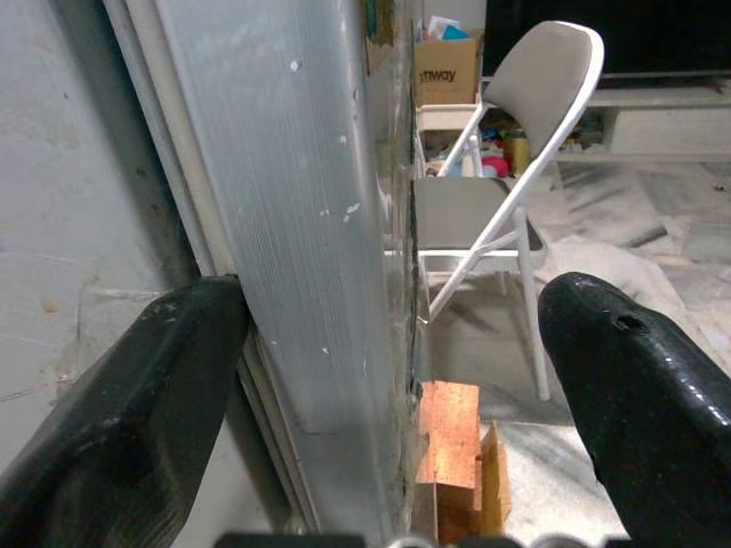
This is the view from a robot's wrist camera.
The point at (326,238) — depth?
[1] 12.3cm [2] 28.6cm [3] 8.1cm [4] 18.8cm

3

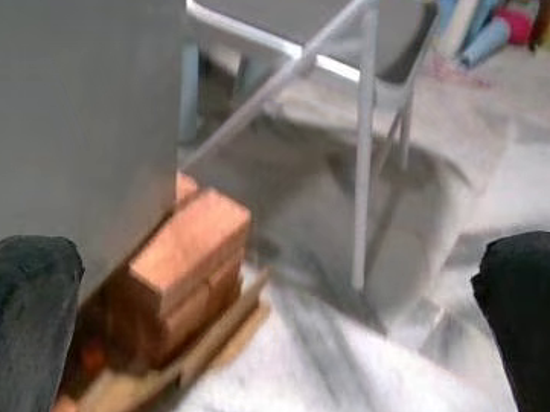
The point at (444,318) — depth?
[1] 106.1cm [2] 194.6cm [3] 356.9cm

1

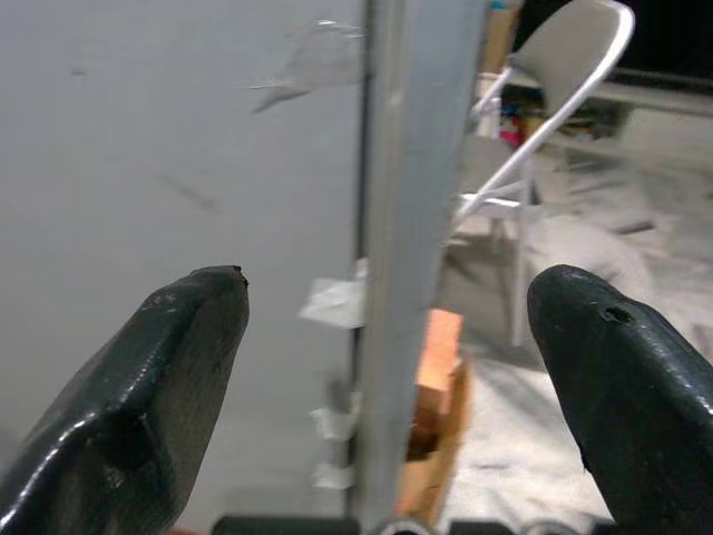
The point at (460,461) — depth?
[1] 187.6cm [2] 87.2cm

2

